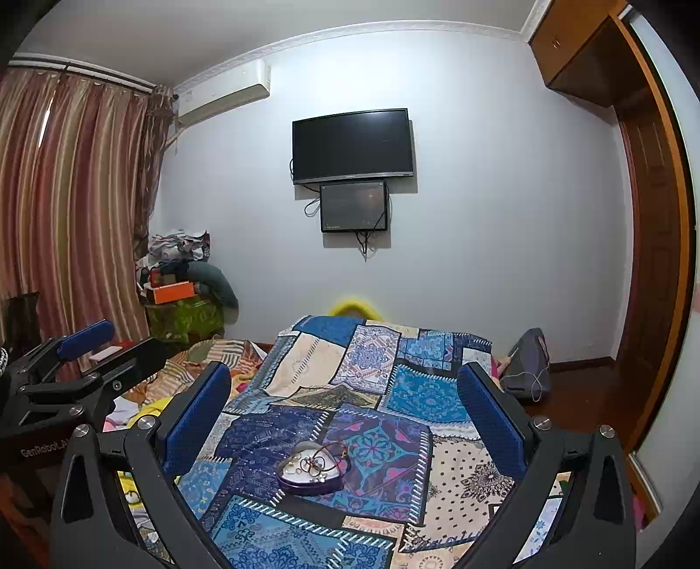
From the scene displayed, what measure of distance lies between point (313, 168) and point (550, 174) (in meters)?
1.536

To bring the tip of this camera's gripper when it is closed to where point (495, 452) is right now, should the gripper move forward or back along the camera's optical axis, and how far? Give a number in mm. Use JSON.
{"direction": "back", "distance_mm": 52}

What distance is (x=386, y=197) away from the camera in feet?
4.802

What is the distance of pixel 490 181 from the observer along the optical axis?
4.430 feet

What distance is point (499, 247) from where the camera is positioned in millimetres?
1420

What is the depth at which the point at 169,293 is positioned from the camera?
1.470 metres

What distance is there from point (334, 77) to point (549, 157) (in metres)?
1.523

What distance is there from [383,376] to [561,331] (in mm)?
1525

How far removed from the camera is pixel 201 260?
1.730m

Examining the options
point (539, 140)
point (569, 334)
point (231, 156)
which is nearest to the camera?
point (539, 140)

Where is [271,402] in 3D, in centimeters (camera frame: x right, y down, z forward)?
(-16.5, 26.6, 58.6)

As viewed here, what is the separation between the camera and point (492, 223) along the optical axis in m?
1.401

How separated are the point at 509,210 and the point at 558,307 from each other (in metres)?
0.742

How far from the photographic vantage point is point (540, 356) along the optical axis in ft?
4.120

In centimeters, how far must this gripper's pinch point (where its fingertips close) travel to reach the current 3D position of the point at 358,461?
37.3

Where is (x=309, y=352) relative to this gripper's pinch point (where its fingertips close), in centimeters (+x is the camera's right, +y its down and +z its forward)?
(-10.5, 16.8, 74.0)

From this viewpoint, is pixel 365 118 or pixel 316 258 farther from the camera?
pixel 316 258

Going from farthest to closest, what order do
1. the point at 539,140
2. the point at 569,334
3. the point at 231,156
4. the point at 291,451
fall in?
the point at 231,156 → the point at 569,334 → the point at 539,140 → the point at 291,451

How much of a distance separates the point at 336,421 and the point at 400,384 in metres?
0.330

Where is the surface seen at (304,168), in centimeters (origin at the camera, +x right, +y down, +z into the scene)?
(-22.4, -74.3, 153.0)

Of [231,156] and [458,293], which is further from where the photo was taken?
[231,156]

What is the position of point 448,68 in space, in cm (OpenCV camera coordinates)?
(70.6, -146.5, 123.0)

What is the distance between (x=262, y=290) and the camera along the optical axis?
1855 millimetres

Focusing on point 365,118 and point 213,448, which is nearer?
point 213,448

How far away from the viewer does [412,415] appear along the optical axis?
583 mm

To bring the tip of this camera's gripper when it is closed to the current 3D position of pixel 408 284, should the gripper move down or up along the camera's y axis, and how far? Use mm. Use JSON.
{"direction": "up", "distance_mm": 70}

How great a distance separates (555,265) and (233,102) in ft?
8.409
